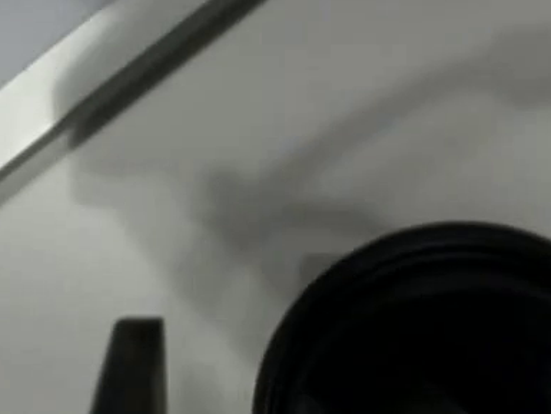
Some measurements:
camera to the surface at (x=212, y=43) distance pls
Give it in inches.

roughly 8.1 inches

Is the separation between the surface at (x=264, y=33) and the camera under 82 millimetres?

no

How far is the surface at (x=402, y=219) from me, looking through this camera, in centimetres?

roughly 21.2 centimetres

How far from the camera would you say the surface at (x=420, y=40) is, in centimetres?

roughly 20.4 centimetres

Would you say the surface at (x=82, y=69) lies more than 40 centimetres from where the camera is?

no

